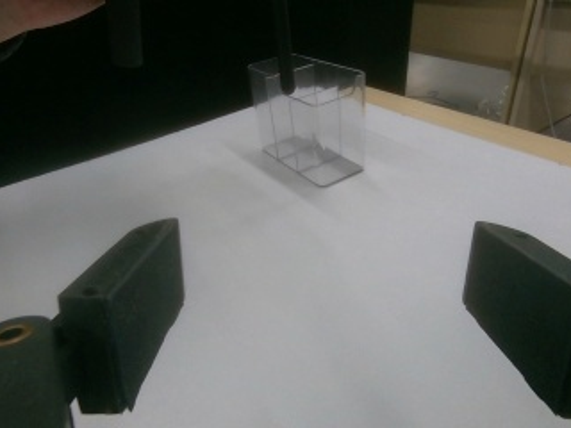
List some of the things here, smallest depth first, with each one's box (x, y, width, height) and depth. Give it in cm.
1. black rod: [273, 0, 23, 95]; 29.5 cm
2. black rod: [105, 0, 38, 68]; 30.4 cm
3. clear plastic container: [248, 55, 118, 130]; 35.4 cm

